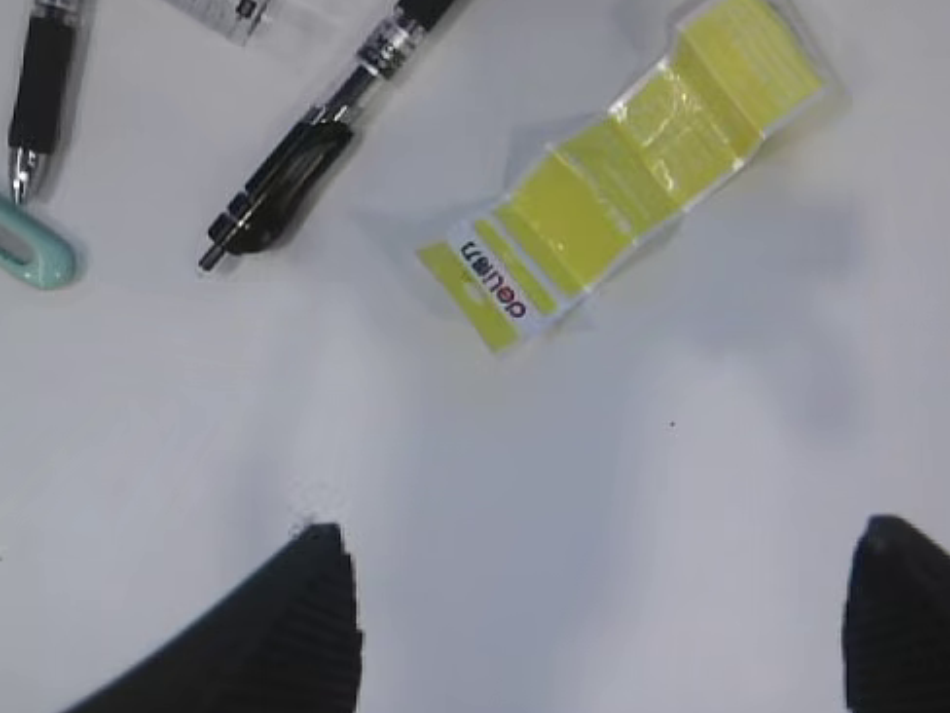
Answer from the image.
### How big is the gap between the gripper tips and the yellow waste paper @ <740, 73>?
166mm

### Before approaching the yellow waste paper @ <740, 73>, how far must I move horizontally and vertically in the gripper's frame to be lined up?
41mm right, 35mm up

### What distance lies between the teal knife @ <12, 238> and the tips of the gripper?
242mm

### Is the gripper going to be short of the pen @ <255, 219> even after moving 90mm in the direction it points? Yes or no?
yes

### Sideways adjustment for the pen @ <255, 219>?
93mm left

